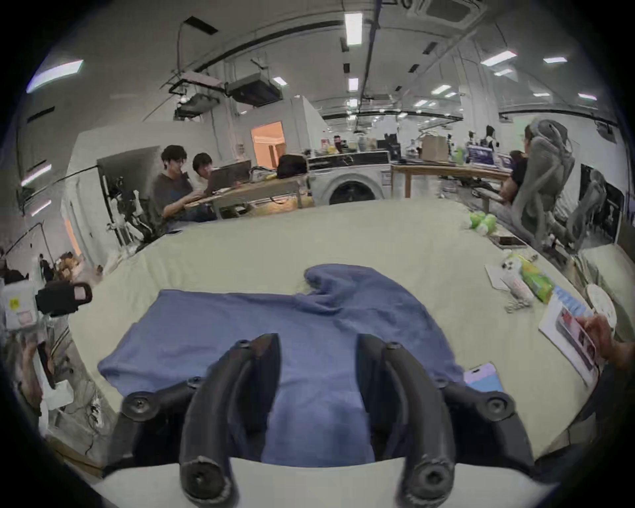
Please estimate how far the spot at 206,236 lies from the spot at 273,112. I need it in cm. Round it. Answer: 600 cm or so.
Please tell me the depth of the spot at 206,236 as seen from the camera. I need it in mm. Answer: Estimated at 863 mm.
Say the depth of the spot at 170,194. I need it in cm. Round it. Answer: The depth is 127 cm.
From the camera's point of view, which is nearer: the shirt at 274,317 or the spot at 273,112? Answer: The shirt at 274,317 is closest.
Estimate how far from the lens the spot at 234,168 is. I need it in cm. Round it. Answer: It's about 140 cm away.
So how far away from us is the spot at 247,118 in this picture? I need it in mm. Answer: It's 4911 mm away.
